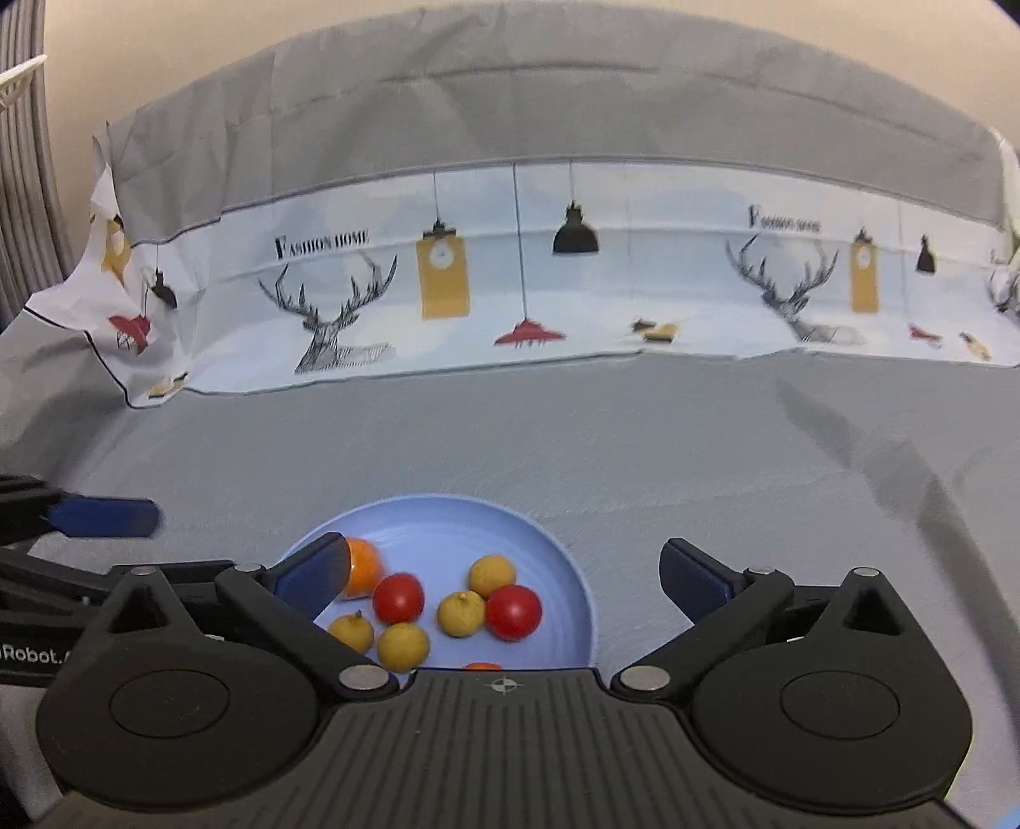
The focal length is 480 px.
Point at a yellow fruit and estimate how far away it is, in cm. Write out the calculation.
Pixel: (490, 574)
Edges: (469, 586), (511, 562)
Apparent size = √((511 − 469)² + (586 − 562)²) = 48 px
Real size ≈ 2.9 cm
Depth = focal length × real size / apparent size = 480 × 2.9 / 48 = 29.0 cm
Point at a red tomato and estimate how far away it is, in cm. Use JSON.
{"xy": [511, 608], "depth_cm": 24.7}
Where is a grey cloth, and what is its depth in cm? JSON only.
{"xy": [462, 85], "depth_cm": 48.5}
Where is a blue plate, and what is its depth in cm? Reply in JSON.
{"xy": [430, 536], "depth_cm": 31.7}
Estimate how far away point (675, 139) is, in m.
0.50
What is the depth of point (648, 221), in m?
0.55
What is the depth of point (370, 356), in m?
0.54
